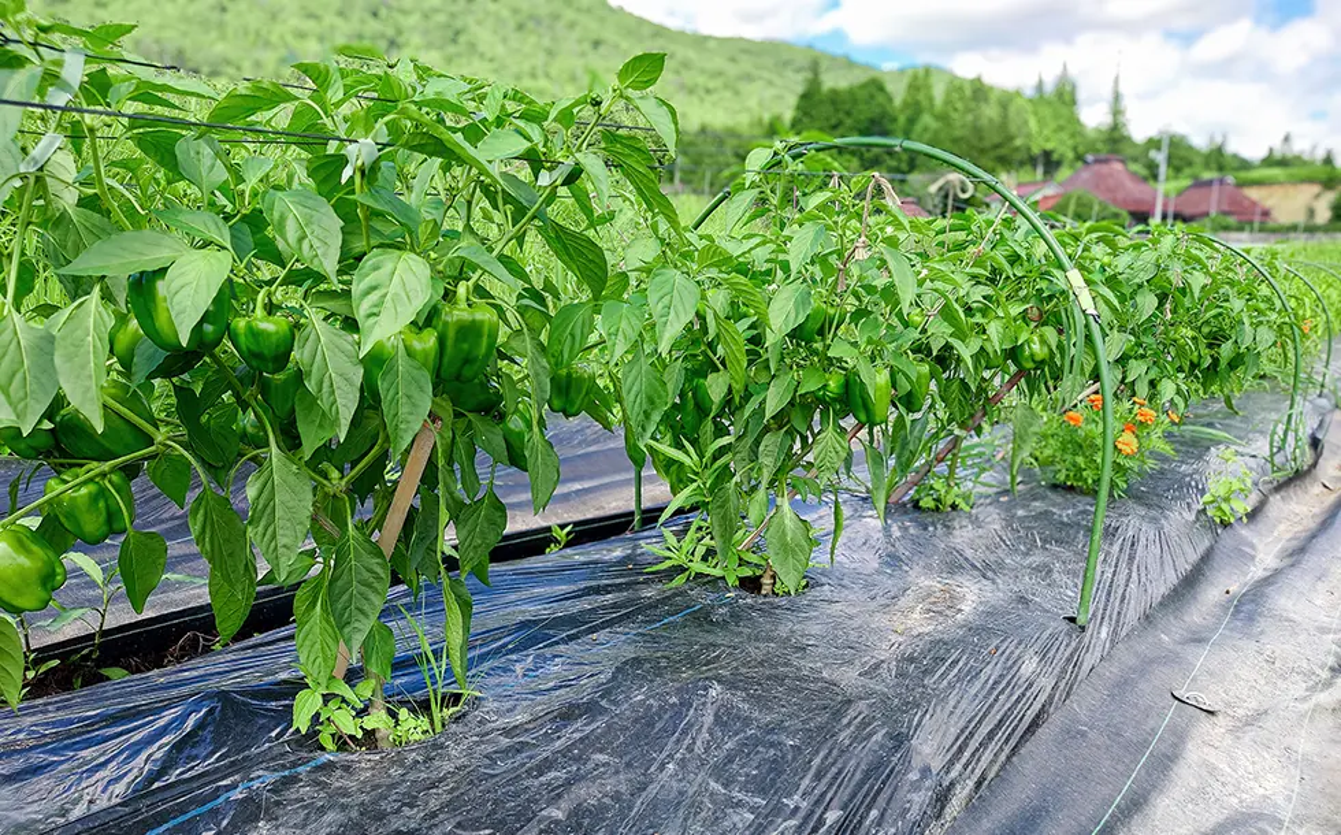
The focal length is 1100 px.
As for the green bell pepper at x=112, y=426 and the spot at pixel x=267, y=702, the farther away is the spot at pixel x=267, y=702.
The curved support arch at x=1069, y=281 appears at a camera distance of 1.46 metres.
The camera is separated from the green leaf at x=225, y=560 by 0.96 metres.
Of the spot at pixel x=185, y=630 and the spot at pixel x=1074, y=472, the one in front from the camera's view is the spot at pixel x=185, y=630.
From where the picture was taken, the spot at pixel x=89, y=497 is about 0.91 metres away.
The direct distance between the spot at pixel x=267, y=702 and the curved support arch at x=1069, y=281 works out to 1.12 metres.
